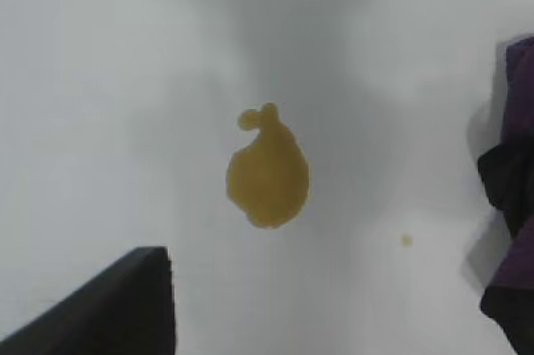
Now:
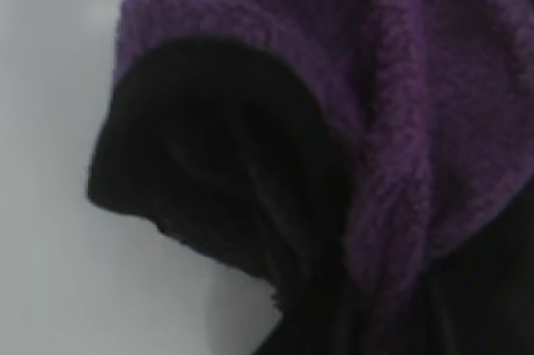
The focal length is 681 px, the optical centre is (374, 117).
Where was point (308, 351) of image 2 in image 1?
on the gripper
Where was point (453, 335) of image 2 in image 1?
on the gripper
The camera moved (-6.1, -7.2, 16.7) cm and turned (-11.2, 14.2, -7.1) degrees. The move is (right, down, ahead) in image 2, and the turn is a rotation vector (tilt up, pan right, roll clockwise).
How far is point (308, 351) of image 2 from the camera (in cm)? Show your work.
In image 1: it moves with the camera, so can't triangulate
Depth by eye ≈ 8.2 cm
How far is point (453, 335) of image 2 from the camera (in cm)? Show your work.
In image 1: it moves with the camera, so can't triangulate
Depth by eye ≈ 8.6 cm
